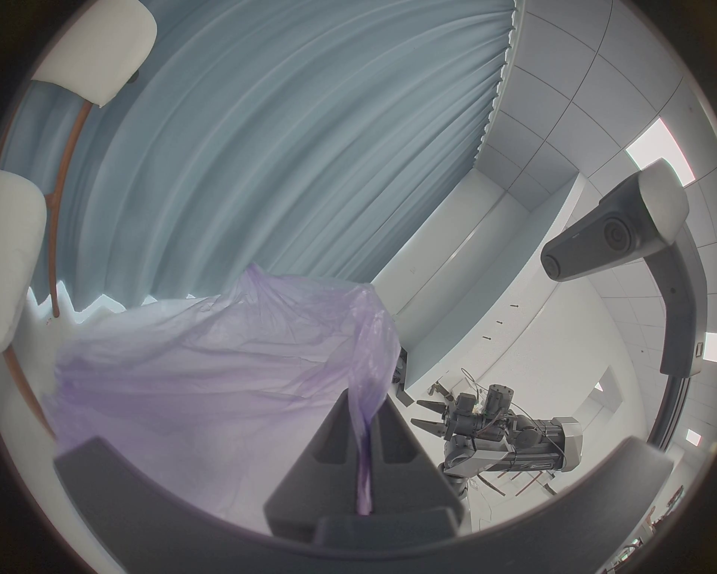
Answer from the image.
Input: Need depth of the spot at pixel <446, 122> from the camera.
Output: 1.05 m
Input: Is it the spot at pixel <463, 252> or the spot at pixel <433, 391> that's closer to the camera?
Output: The spot at pixel <433, 391>
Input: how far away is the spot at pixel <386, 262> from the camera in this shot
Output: 2.58 m
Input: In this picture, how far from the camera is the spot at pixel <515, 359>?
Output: 2.00 m
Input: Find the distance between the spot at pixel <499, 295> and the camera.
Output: 1.42 m
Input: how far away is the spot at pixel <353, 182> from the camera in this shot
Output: 0.94 m
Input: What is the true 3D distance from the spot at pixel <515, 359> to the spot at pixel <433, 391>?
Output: 1.19 m
